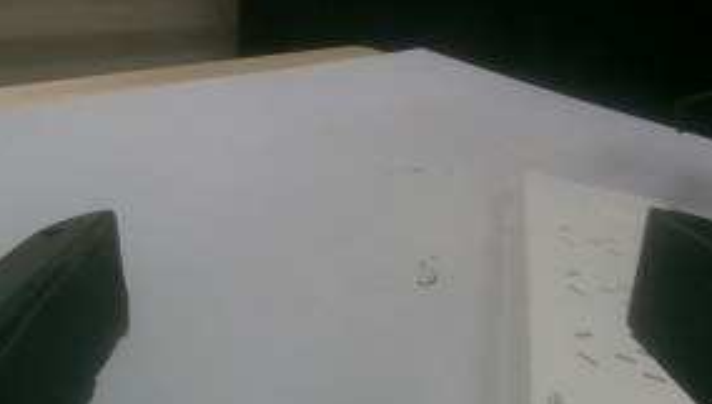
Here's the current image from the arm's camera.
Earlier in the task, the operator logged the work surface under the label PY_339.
What is the depth value of the surface at x=76, y=38? No need to be exact. Spell it out. -> one thousand three hundred seventy-two millimetres
Looking at this photo, is the surface at x=3, y=33 or the spot at x=597, y=357 farther from where the picture was taken? -> the surface at x=3, y=33
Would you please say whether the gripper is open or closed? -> The gripper is open, with its two fingers spread apart.
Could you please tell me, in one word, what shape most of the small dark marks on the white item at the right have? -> Dashes
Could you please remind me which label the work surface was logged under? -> PY_339
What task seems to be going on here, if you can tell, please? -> Unclear from this photo alone
What's the z-distance of the surface at x=216, y=332 from the camera? No need to be exact. Spell it out. -> two hundred twenty millimetres
